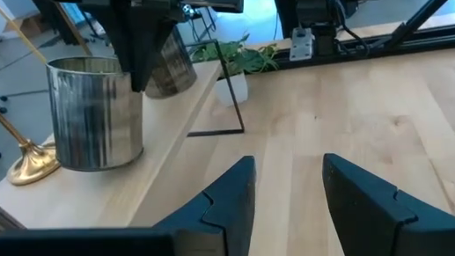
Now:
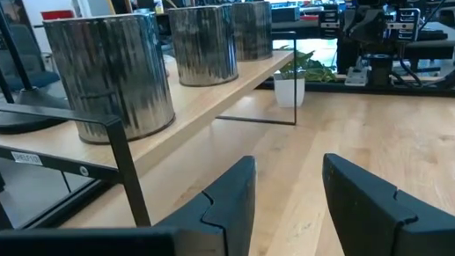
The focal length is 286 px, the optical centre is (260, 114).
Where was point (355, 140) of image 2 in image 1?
[308, 143]
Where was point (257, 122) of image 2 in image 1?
[203, 136]
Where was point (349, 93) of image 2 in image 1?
[296, 68]
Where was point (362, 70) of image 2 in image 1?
[306, 35]
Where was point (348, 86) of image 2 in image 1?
[294, 62]
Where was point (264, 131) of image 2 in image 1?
[212, 148]
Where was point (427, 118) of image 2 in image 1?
[378, 93]
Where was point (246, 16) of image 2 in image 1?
hidden
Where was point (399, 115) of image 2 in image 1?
[350, 94]
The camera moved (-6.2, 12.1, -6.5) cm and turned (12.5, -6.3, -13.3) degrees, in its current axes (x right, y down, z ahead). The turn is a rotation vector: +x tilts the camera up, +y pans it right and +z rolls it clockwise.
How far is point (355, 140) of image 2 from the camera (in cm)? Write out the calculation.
Same point in image 1: (308, 143)
Lens distortion: small
Corrected for the turn = (308, 143) rotated by (-12.5, 6.3, 13.3) degrees = (328, 225)
Disparity in y = 225 − 140 = 85 px
Pixels from centre = 225 − 114 = 111 px
Depth = (focal length × move down − pixels from centre × move ahead) / disparity = (286 × 12.1 − 111 × (-6.5)) / 85 = (3460.6 − (-721.5)) / 85 = 4182.1 / 85 = 49.2 cm
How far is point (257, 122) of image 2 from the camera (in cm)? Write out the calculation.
Same point in image 1: (203, 136)
Lens distortion: small
Corrected for the turn = (203, 136) rotated by (-12.5, 6.3, 13.3) degrees = (223, 189)
Disparity in y = 189 − 122 = 67 px
Pixels from centre = 189 − 114 = 75 px
Depth = (focal length × move down − pixels from centre × move ahead) / disparity = (286 × 12.1 − 75 × (-6.5)) / 67 = (3460.6 − (-487.5)) / 67 = 3948.1 / 67 = 58.9 cm
